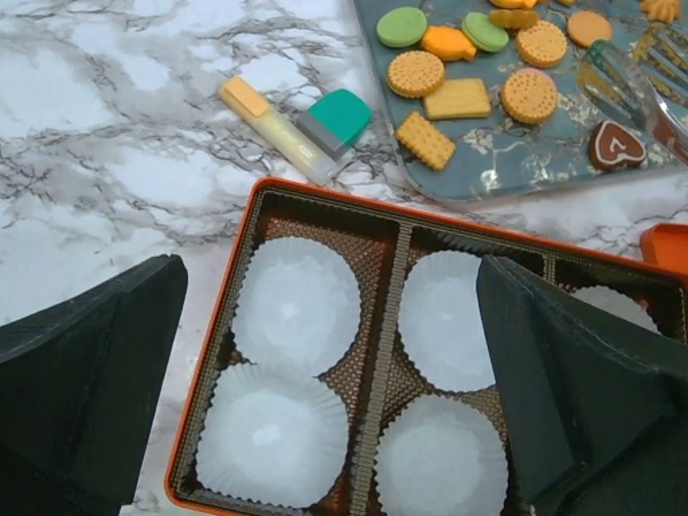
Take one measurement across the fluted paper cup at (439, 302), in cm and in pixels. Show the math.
Physical span ≈ 9.5 cm
Opposite edges: (434, 252), (450, 390)
Apparent span = √((450 - 434)² + (390 - 252)²) = 139 px
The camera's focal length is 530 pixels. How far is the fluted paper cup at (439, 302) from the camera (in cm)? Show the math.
Depth = focal length · physical span / apparent span = 530 · 9.5 / 139 = 36.2 cm
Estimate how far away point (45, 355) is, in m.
0.081
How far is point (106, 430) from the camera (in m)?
0.101
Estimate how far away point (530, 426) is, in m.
0.108
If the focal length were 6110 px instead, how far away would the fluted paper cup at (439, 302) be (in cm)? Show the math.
Depth = focal length · physical span / apparent span = 6110 · 9.5 / 139 = 417.6 cm
